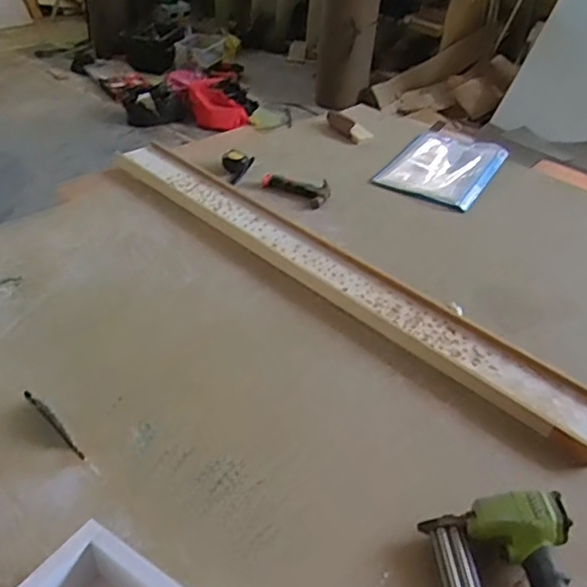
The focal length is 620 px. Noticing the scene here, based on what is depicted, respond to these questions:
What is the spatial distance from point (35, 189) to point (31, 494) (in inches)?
87.17

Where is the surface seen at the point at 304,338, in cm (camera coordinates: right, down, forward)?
(1.8, 7.3, 100.3)

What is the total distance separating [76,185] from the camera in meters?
1.329

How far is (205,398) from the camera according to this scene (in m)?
0.889

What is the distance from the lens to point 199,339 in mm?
988

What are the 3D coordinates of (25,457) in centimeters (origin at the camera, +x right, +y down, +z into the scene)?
(-34.2, 20.9, 78.8)

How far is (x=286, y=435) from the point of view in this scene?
85.0 centimetres

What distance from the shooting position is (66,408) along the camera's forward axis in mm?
852

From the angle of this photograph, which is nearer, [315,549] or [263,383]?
[315,549]

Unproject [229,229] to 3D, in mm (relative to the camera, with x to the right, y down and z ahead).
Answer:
(-127, -127, 1228)

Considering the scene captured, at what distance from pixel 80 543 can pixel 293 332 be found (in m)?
0.478

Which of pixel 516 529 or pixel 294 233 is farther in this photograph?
pixel 294 233

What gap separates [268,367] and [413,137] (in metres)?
0.951

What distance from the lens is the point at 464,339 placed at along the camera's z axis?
3.307 feet

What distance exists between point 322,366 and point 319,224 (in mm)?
424

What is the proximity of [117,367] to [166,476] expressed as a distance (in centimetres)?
21.9

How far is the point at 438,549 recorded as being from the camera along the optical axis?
2.319 ft

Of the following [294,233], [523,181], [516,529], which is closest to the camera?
[516,529]

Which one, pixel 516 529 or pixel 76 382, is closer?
pixel 516 529

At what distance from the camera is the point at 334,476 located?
81.1 centimetres

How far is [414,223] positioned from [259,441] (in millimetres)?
660

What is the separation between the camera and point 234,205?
50.19 inches

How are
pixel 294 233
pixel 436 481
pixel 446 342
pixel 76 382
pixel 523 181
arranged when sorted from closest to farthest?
pixel 436 481
pixel 76 382
pixel 446 342
pixel 294 233
pixel 523 181
